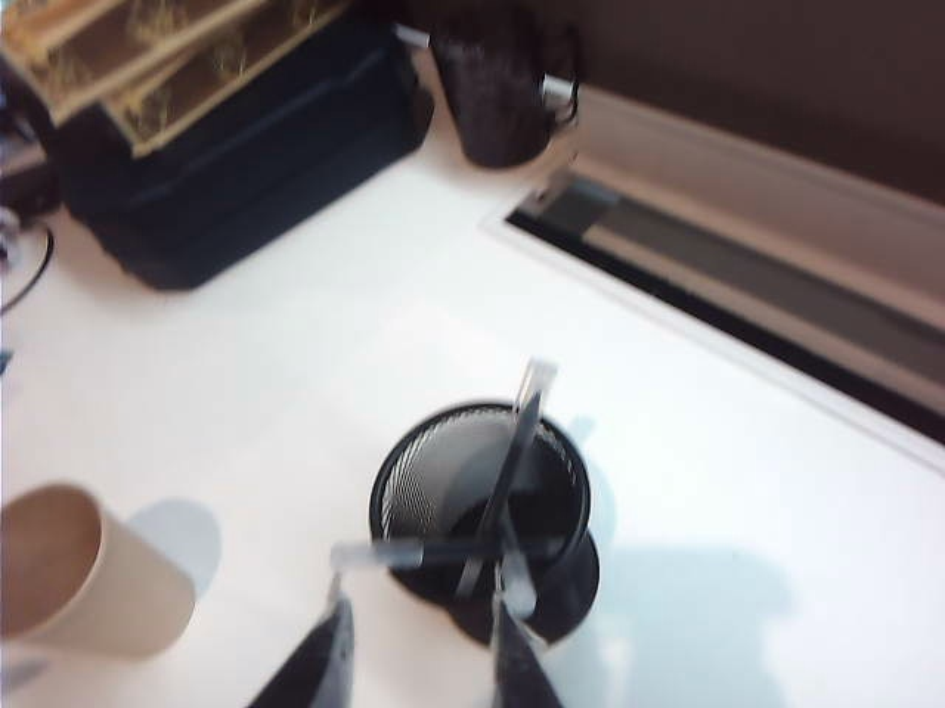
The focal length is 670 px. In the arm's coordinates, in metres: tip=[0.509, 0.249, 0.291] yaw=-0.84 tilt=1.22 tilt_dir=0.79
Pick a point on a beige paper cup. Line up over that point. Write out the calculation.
Beige paper cup: pixel (86, 589)
Where the gripper would land: below the picture
Offset right in the picture ~ -0.192 m
Offset up in the picture ~ 0.066 m
Picture right, in the arm's axes = (cos(yaw), sin(yaw)) = (cos(-0.84), sin(-0.84)) = (0.667, -0.745)
Picture up, in the arm's axes = (-sin(yaw), cos(yaw)) = (0.745, 0.667)
Move = offset right * picture right + offset up * picture up = -0.192 * (0.667, -0.745) + 0.066 * (0.745, 0.667) = (-0.079, 0.187) m
Goal = tip + move = (0.509, 0.249) + (-0.079, 0.187) = (0.430, 0.436) m
Distance to move = sqrt((-0.079)**2 + 0.187**2) = 0.203 m
Lined up before the move (within 0.02 m)? 0.203 >= 0.02, so no
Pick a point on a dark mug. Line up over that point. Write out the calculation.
Dark mug: pixel (490, 47)
Where the gripper would land: below the picture
Offset right in the picture ~ -0.017 m
Offset up in the picture ~ 0.426 m
Picture right, in the arm's axes = (cos(yaw), sin(yaw)) = (cos(-0.84), sin(-0.84)) = (0.667, -0.745)
Picture up, in the arm's axes = (-sin(yaw), cos(yaw)) = (0.745, 0.667)
Move = offset right * picture right + offset up * picture up = -0.017 * (0.667, -0.745) + 0.426 * (0.745, 0.667) = (0.306, 0.297) m
Goal = tip + move = (0.509, 0.249) + (0.306, 0.297) = (0.815, 0.546) m
Distance to move = sqrt(0.306**2 + 0.297**2) = 0.426 m
Lined up before the move (within 0.02 m)? 0.426 >= 0.02, so no
